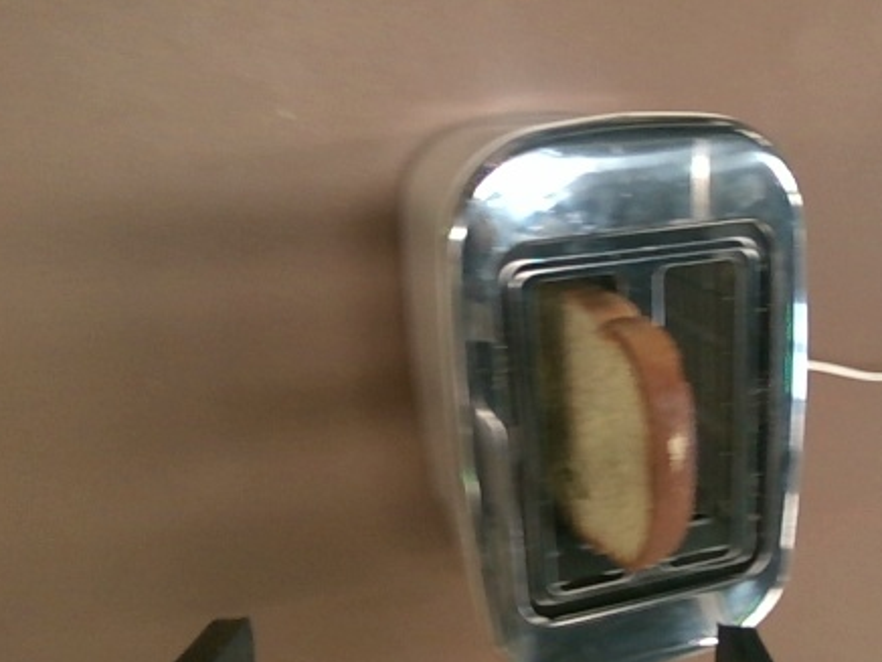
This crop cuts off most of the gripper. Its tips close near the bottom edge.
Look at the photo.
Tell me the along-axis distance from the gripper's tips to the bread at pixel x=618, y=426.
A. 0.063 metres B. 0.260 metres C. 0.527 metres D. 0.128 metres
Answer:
D. 0.128 metres
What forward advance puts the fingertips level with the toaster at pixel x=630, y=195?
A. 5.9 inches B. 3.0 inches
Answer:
A. 5.9 inches
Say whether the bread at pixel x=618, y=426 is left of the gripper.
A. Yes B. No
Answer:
B. No
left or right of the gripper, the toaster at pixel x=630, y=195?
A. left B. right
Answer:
B. right
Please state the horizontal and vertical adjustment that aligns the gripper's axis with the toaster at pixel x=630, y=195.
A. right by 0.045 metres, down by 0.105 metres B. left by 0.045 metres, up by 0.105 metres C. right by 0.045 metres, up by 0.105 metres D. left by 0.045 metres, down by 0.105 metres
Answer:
C. right by 0.045 metres, up by 0.105 metres
